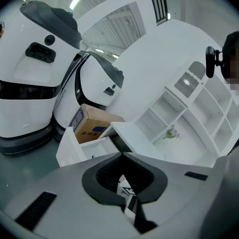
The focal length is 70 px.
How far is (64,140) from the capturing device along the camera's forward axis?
0.631 ft

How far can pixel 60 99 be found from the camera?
1.997 ft

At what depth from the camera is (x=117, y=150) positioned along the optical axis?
0.447 meters

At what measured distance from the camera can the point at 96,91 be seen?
619mm

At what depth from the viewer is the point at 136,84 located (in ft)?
3.252

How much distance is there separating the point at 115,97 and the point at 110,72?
1.835 feet

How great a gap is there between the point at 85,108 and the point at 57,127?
0.566 metres

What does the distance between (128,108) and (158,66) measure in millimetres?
821

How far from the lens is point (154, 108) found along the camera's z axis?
0.860 metres

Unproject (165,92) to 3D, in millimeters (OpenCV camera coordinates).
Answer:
(480, -286, 630)

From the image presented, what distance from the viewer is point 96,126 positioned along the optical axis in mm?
516

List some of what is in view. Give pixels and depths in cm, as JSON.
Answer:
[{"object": "box", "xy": [91, 126], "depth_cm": 48.9}]

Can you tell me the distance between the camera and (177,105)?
0.607 meters

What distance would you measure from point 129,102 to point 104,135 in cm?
71.5

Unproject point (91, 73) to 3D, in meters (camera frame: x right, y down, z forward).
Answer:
(-0.246, -0.408, 0.531)

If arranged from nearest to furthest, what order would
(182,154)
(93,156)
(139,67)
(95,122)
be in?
(93,156) → (95,122) → (182,154) → (139,67)

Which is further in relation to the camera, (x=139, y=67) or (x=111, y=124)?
(x=139, y=67)

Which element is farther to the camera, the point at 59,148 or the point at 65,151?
the point at 59,148
